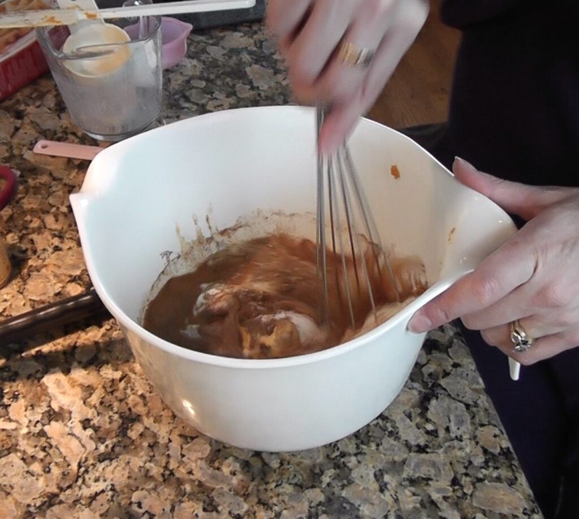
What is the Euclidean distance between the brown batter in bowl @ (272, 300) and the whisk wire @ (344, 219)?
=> Somewhere around 8.1 cm.
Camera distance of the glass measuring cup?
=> 79.7 cm, roughly.
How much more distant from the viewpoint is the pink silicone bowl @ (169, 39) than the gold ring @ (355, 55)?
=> I'd say 35.8 cm.
